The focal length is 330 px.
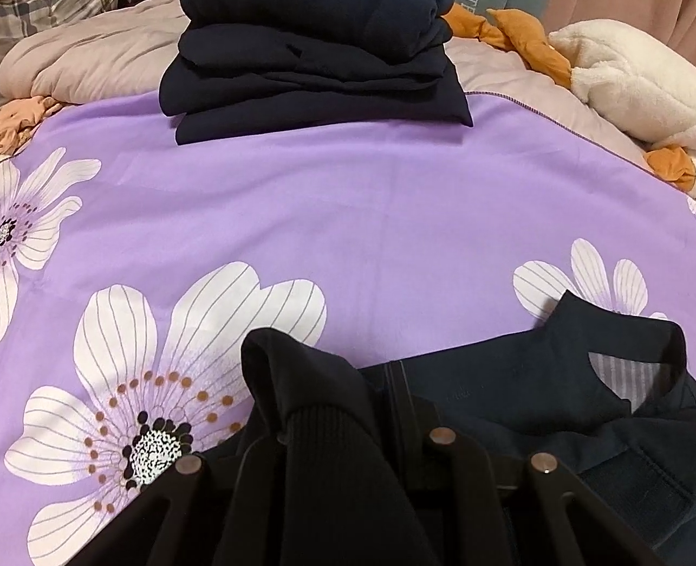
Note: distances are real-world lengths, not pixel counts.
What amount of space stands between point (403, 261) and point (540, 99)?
27.9 centimetres

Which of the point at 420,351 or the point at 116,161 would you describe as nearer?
the point at 420,351

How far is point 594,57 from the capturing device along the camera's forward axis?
0.316 meters

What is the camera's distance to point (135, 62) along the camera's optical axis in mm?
289

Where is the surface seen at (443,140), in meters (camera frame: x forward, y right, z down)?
(0.294, 0.091, -0.139)

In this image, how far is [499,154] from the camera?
0.297 meters

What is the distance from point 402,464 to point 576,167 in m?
0.371

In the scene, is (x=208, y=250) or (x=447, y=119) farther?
(x=447, y=119)

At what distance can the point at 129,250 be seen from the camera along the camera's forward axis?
198 mm

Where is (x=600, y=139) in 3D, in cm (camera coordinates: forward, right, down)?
(29.6, 31.0, -18.2)

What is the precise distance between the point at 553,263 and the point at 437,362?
0.150 m

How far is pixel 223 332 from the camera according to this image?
6.98 inches

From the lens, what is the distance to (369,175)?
0.261 meters

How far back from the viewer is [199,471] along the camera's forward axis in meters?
0.065

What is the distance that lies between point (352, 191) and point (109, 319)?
0.196 metres

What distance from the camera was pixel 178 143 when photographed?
262 mm
